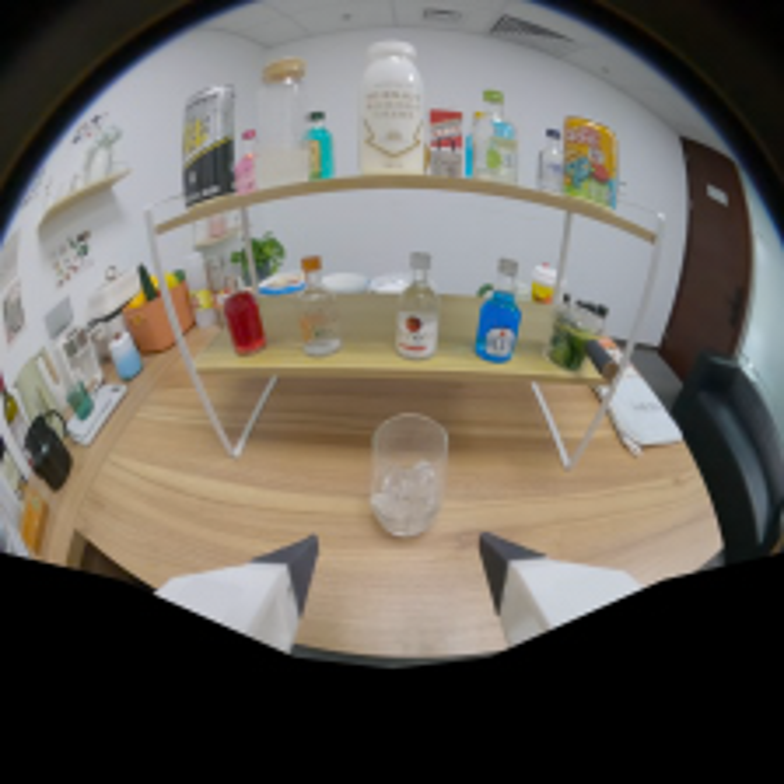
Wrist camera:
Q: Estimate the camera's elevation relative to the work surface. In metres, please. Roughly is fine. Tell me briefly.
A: The camera is 0.32 m above the work surface.
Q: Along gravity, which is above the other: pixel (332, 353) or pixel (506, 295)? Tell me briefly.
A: The one that's higher is pixel (506, 295).
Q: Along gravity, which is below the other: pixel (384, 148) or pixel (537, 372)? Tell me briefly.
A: The one that's lower is pixel (537, 372).
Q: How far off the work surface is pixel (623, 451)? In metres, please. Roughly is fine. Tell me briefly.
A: Relative to the work surface, the height of pixel (623, 451) is 0.00 m.
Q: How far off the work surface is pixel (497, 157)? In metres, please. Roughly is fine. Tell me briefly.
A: Relative to the work surface, the height of pixel (497, 157) is 0.35 m.
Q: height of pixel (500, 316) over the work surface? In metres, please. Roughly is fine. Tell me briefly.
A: Measured up from the work surface, pixel (500, 316) is at 0.21 m.
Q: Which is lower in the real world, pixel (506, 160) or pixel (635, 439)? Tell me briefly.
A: The one that's lower is pixel (635, 439).
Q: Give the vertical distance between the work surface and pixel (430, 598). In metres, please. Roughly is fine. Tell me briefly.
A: Pixel (430, 598) is 0.00 m above the work surface.
